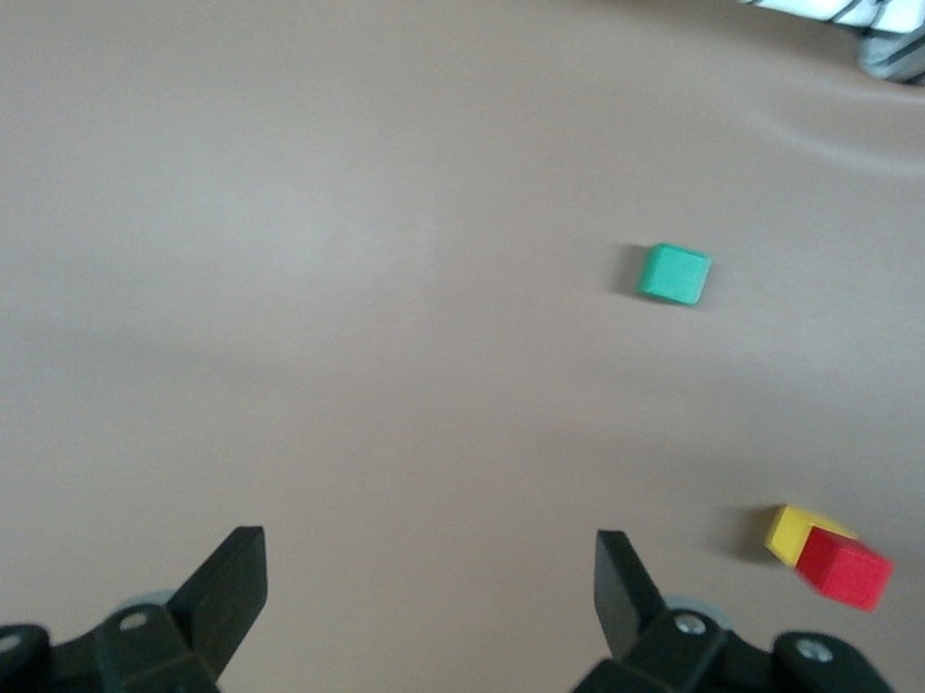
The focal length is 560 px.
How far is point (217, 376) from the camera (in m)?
0.627
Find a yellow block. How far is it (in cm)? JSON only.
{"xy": [791, 526], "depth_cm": 57.7}
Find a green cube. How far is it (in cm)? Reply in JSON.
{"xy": [675, 270], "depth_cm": 53.0}
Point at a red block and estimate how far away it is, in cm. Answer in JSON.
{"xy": [836, 563], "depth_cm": 50.1}
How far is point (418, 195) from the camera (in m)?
0.589
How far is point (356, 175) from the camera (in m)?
0.591
